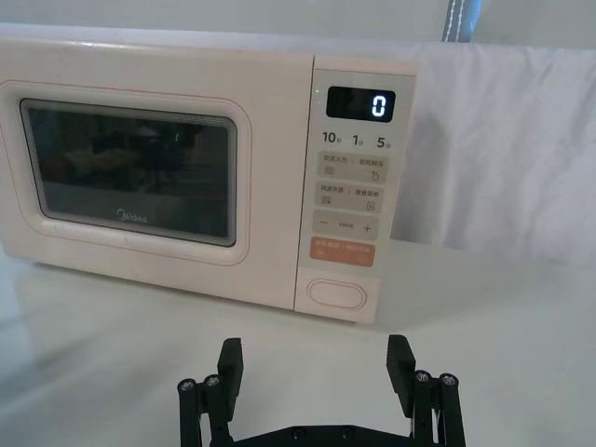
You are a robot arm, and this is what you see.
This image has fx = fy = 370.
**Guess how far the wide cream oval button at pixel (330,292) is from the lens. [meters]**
Approximately 0.357 m.

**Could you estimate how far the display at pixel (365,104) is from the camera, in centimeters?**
Approximately 28.8 cm.

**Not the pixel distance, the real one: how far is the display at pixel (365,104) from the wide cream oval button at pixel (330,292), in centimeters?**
Approximately 17.6 cm.

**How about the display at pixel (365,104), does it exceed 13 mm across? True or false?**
True.

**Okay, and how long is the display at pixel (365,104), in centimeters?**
Approximately 5.2 cm.

